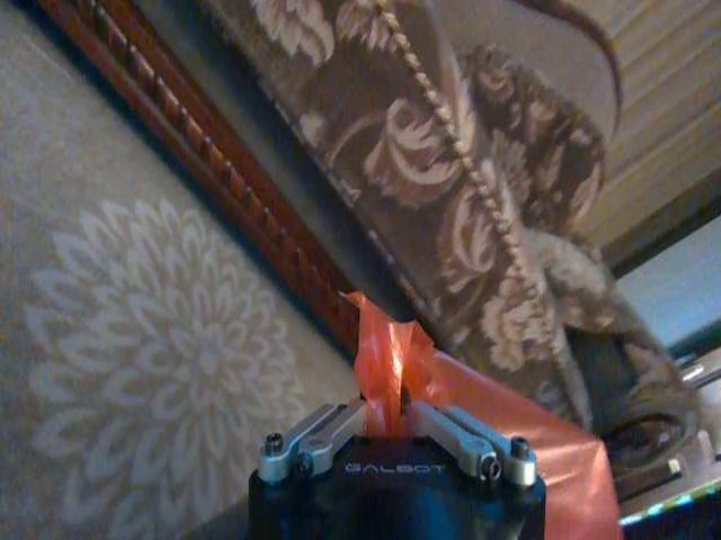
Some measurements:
Question: For this image, determine the depth of the spot at pixel [202, 51]. Use centimetres.
Answer: 49.5 centimetres

Question: Estimate the distance that separates the spot at pixel [202, 51] and the spot at pixel [254, 280]. Use centimetres.
Answer: 32.6 centimetres

Question: quick q: the spot at pixel [448, 313] farther from cam than the spot at pixel [46, 407]? (Y/N)
Answer: Y

Question: which one closer to camera, the spot at pixel [254, 280] or the spot at pixel [581, 124]?
Answer: the spot at pixel [254, 280]

Question: Distance of the spot at pixel [499, 276] from the lens? Use centimetres.
Answer: 64.9 centimetres

Question: What's the distance from my viewpoint to the spot at pixel [601, 370]? Use centimetres.
Answer: 112.1 centimetres

